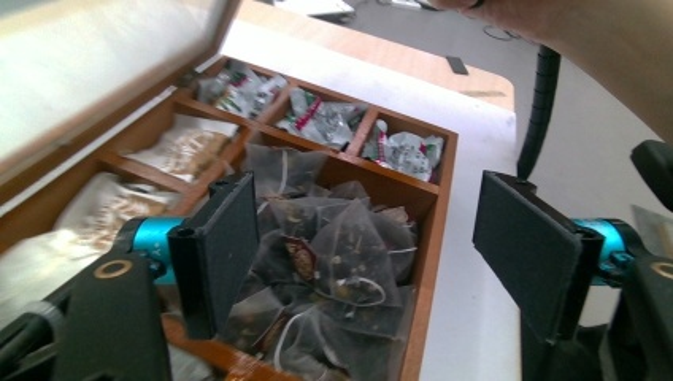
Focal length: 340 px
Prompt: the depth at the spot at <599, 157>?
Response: 160.9 cm

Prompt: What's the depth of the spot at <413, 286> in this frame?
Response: 16.9 cm

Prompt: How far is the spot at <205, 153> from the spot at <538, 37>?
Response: 22.9 cm

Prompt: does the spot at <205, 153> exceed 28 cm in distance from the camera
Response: nope

